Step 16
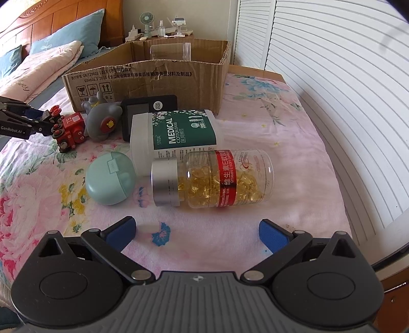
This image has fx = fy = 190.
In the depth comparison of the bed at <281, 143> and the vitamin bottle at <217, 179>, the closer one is the vitamin bottle.
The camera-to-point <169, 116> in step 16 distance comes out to 18.0cm.
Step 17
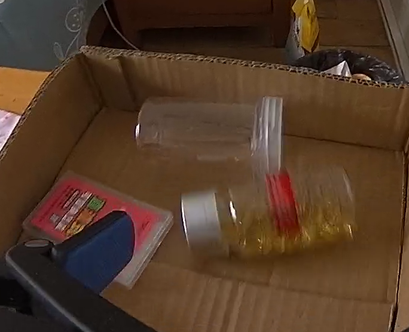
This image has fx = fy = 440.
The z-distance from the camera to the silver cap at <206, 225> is 24.5cm.
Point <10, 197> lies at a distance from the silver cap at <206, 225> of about 13.2cm.
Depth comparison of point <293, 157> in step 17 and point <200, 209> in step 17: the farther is point <293, 157> in step 17.
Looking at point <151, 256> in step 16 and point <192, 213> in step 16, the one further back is point <192, 213> in step 16.
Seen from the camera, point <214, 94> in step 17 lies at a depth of 29.9cm.
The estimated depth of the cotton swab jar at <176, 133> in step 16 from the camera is 16.3cm.
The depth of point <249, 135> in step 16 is 22.7cm.
